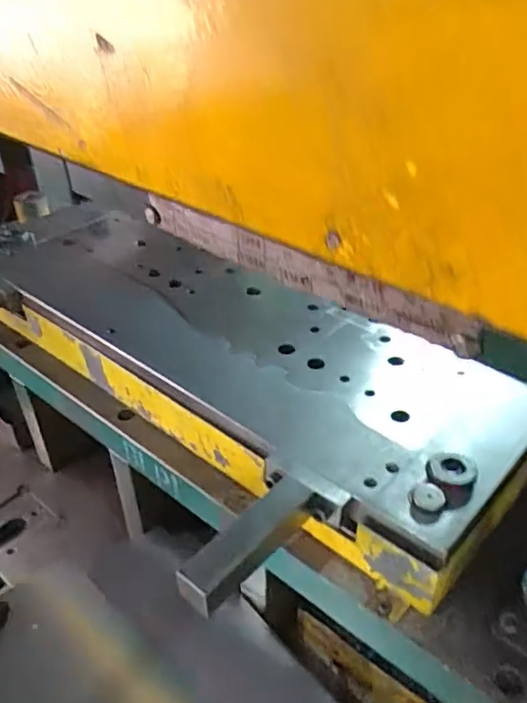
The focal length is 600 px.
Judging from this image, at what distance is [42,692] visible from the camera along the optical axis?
669 millimetres

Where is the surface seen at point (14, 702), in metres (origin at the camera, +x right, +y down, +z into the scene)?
(-0.280, 0.395, 0.662)

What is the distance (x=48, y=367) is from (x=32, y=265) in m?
0.148

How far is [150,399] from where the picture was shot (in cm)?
64.1

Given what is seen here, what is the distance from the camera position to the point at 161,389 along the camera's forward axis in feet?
2.034

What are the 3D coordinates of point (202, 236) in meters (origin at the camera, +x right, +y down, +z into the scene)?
(-0.024, -0.046, 0.244)

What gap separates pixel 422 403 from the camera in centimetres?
60.2

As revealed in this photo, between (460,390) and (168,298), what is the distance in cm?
35.8

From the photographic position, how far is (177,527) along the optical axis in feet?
2.237

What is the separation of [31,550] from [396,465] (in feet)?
1.726

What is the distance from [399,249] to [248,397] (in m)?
0.488

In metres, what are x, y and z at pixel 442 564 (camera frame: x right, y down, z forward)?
(0.135, 0.160, 0.445)

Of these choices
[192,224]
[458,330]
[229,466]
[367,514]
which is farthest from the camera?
[229,466]

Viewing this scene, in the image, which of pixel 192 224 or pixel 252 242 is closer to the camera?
pixel 252 242

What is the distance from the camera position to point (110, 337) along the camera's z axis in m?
0.665

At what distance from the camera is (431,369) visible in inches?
24.18

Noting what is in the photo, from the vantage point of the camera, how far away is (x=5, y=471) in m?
0.881

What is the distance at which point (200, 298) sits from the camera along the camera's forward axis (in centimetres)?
73.3

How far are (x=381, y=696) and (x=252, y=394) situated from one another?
34.2 cm

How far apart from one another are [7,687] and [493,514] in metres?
0.567

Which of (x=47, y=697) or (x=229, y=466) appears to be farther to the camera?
(x=47, y=697)

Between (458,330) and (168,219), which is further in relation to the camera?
(168,219)

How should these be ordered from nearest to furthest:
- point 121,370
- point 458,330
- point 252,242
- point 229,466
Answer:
point 458,330, point 252,242, point 229,466, point 121,370
